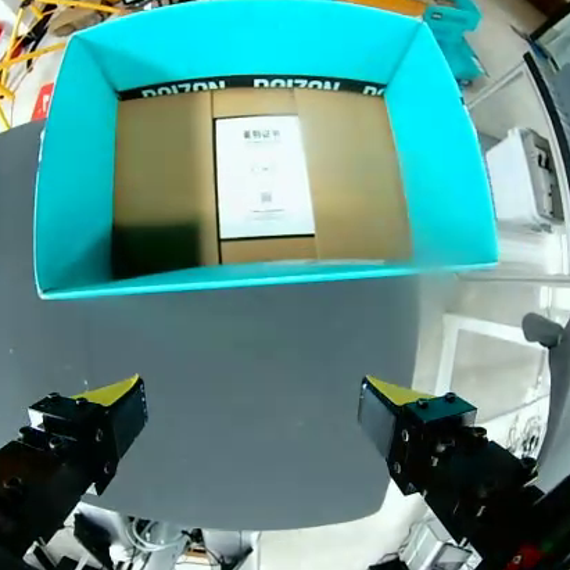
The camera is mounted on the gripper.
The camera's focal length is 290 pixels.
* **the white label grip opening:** 11.2 centimetres.
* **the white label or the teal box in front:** The teal box.
